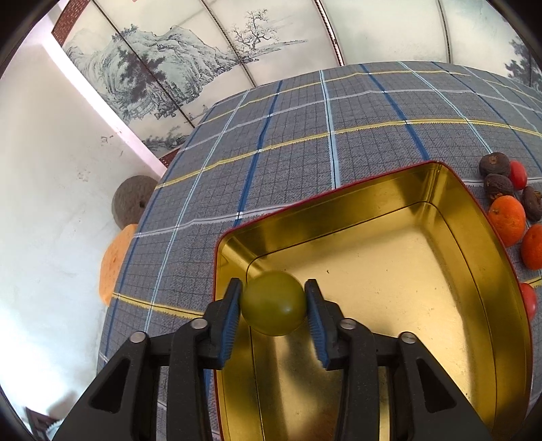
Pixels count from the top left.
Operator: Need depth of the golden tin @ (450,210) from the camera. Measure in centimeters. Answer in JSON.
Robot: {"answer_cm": 11.0}
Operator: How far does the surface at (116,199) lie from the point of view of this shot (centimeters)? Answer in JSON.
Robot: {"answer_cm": 111.3}
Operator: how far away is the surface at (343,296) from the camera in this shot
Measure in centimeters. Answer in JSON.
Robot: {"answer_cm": 13.5}
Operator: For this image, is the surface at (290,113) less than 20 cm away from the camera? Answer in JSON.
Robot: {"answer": false}
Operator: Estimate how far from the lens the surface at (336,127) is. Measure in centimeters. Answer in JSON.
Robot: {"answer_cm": 23.9}
